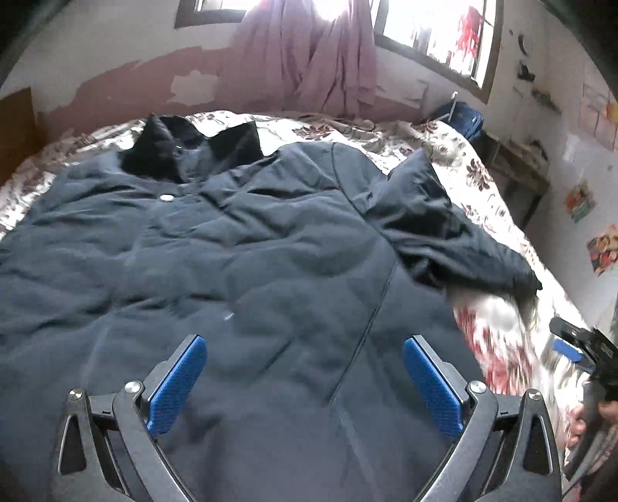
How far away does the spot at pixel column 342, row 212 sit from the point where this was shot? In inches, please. 11.4
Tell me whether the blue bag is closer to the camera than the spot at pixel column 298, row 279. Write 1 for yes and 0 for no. 0
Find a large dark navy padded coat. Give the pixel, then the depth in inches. column 217, row 262, 9.5 inches
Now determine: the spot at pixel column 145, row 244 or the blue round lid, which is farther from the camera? Not in this picture
